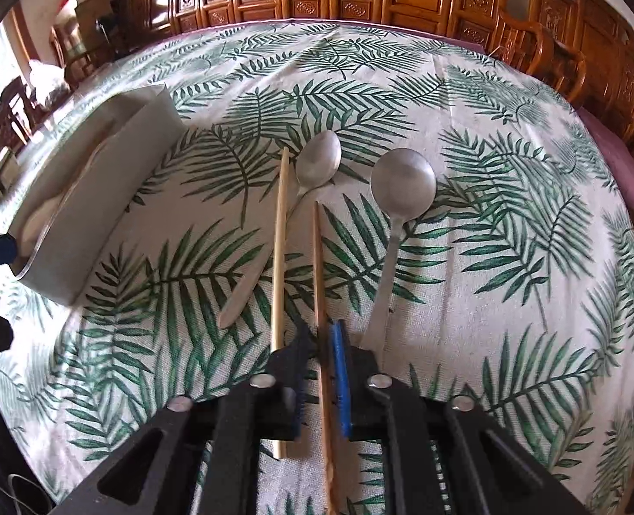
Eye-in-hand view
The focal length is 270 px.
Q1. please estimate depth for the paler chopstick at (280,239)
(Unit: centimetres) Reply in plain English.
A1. From the viewpoint of this photo, the paler chopstick at (280,239) is 15.1 centimetres away.

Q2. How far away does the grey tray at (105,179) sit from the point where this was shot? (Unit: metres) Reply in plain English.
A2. Relative to the camera, the grey tray at (105,179) sits at a depth of 0.148 metres.

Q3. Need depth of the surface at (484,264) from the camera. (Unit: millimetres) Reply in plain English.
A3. The estimated depth of the surface at (484,264) from the camera is 142 millimetres.

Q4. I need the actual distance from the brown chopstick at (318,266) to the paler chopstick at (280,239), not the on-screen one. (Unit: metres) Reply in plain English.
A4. As the crow flies, the brown chopstick at (318,266) to the paler chopstick at (280,239) is 0.027 metres.

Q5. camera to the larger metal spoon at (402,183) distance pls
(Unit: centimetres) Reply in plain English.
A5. The distance from the camera to the larger metal spoon at (402,183) is 15.8 centimetres.

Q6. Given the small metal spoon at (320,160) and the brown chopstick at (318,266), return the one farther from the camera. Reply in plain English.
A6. When the small metal spoon at (320,160) and the brown chopstick at (318,266) are compared by camera distance, the farther is the small metal spoon.

